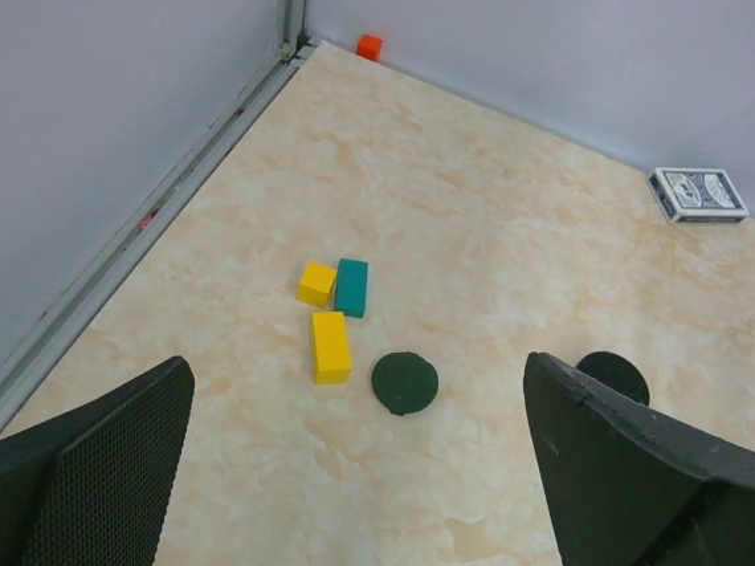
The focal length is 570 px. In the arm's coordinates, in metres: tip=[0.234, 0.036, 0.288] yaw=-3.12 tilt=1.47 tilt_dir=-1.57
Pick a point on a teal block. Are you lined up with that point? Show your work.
Teal block: pixel (350, 300)
Where the gripper would land if lowered straight down: (286, 558)
Offset right in the image ≈ 0.037 m
Offset up in the image ≈ 0.195 m
Image right, in the arm's axes = (cos(yaw), sin(yaw)) = (cos(-3.12), sin(-3.12)) = (-1.000, -0.022)
Image up, in the arm's axes = (-sin(yaw), cos(yaw)) = (0.022, -1.000)
Move = offset right × image right + offset up × image up = 0.037 × (-1.000, -0.022) + 0.195 × (0.022, -1.000) = (-0.033, -0.196) m
Goal = tip + move = (0.234, 0.036) + (-0.033, -0.196) = (0.201, -0.160) m
Distance to move = √((-0.033)² + (-0.196)²) = 0.199 m
Lined up (within 0.02 m)? 0.199 ≥ 0.02, so no
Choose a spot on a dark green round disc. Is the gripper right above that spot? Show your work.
Dark green round disc: pixel (404, 375)
Where the gripper would land if lowered straight down: (286, 558)
Offset right in the image ≈ 0.083 m
Offset up in the image ≈ 0.133 m
Image right, in the arm's axes = (cos(yaw), sin(yaw)) = (cos(-3.12), sin(-3.12)) = (-1.000, -0.022)
Image up, in the arm's axes = (-sin(yaw), cos(yaw)) = (0.022, -1.000)
Move = offset right × image right + offset up × image up = 0.083 × (-1.000, -0.022) + 0.133 × (0.022, -1.000) = (-0.080, -0.135) m
Goal = tip + move = (0.234, 0.036) + (-0.080, -0.135) = (0.154, -0.099) m
Distance to move = √((-0.080)² + (-0.135)²) = 0.157 m
Lined up (within 0.02 m)? 0.157 ≥ 0.02, so no
